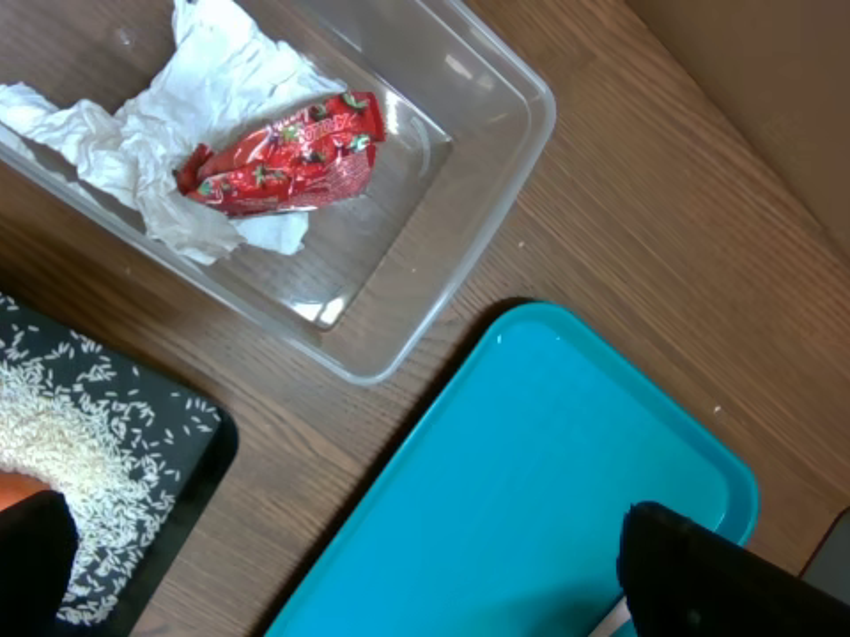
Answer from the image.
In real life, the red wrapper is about 11 cm long.
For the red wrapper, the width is 5 cm.
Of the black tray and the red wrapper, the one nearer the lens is the red wrapper.
